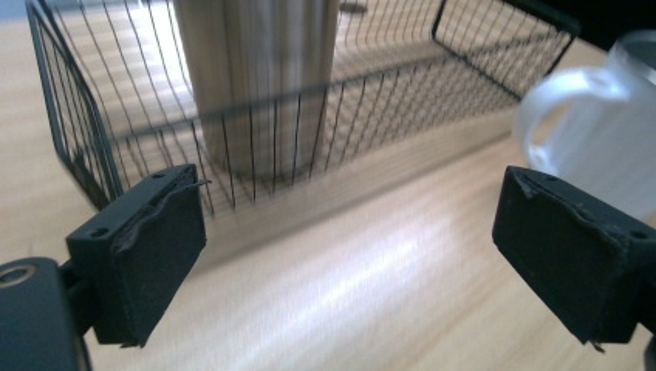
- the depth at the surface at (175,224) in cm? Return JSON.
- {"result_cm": 7.8}
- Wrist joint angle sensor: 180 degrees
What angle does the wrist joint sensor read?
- The wrist joint sensor reads 180 degrees.
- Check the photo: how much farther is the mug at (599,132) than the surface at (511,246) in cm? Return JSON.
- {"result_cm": 11.8}
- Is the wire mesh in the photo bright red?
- No, it's black.
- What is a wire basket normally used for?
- It is used for holding and storing things.
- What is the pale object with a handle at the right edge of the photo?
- A white mug.
